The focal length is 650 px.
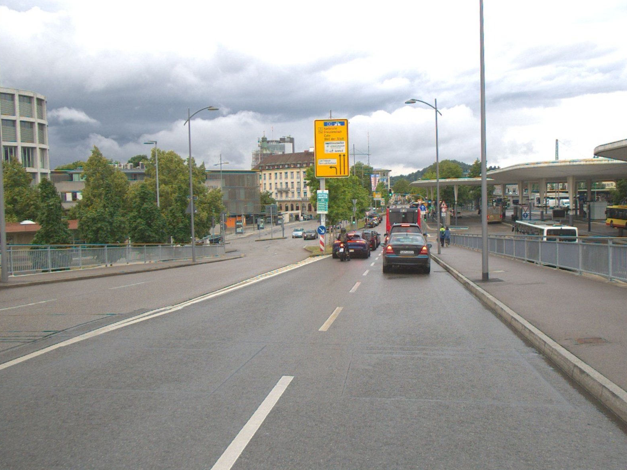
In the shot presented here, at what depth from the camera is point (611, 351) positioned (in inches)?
281

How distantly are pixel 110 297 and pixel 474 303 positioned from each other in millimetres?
8032

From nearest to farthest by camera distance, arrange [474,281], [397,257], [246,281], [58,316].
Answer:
1. [58,316]
2. [474,281]
3. [246,281]
4. [397,257]

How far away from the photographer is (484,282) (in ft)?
54.3

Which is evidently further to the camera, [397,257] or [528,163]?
[528,163]

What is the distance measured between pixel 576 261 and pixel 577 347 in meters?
11.1

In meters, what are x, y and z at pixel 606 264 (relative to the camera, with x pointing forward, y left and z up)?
(15.18, -7.00, -0.68)

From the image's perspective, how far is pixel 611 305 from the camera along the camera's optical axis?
10.6m

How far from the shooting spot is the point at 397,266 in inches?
899

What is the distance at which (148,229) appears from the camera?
38021mm

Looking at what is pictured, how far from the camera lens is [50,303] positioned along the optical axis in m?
13.7

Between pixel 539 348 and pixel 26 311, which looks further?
pixel 26 311

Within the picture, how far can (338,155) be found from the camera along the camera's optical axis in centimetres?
4306

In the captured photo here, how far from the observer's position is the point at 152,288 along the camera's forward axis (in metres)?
17.5

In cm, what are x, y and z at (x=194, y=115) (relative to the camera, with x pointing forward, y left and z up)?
(3797, 694, 663)

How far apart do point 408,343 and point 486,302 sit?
571 centimetres

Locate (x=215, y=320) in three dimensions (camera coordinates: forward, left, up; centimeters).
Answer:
(1058, 160, -132)

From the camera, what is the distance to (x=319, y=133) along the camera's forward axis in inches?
1697

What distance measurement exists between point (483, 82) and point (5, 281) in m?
14.7

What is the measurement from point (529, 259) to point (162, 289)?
1452cm

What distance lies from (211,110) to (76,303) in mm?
25063

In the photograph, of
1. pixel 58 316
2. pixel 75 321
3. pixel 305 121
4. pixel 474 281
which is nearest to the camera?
pixel 75 321

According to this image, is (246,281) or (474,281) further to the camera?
(246,281)
